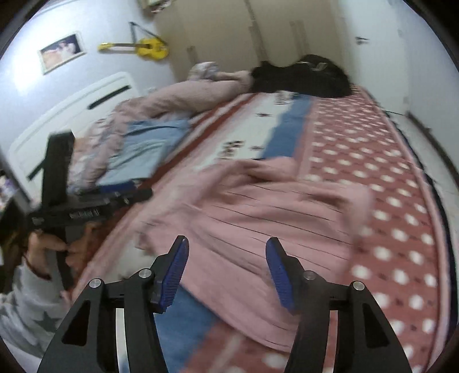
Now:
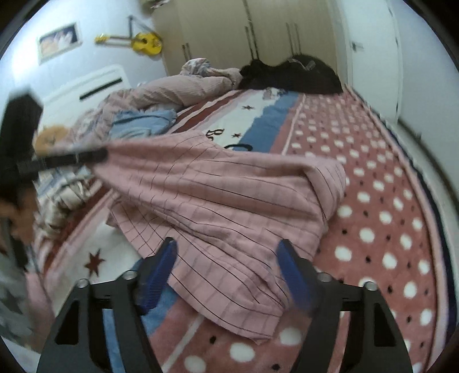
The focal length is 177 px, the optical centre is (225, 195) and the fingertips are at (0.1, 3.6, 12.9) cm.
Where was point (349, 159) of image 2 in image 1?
[368, 174]
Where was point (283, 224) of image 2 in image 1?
[312, 249]
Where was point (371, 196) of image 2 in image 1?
[387, 213]
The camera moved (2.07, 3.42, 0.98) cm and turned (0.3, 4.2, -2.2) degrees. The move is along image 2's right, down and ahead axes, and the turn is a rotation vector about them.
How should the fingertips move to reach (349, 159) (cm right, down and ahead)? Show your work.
Match in image 1: (368, 174)
Lens distortion: too large to triangulate
Depth ≈ 24.1 cm
Right of the camera ≈ 21.1 cm
Down from the camera ≈ -6.0 cm
Offset = (right, down, depth) - fingertips = (21.1, -6.0, 24.1) - (0.1, 3.6, 12.9) = (21.0, -9.6, 11.2) cm
Between the fingers? no
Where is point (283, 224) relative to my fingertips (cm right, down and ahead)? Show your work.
Match in image 1: (312, 249)
Lens distortion: too large to triangulate
Depth ≈ 14.1 cm
Right of the camera ≈ 4.9 cm
Down from the camera ≈ 2.5 cm
Offset = (right, down, depth) - fingertips = (4.9, 2.5, 14.1) - (0.1, 3.6, 12.9) = (4.8, -1.1, 1.2) cm
Between the fingers? maybe
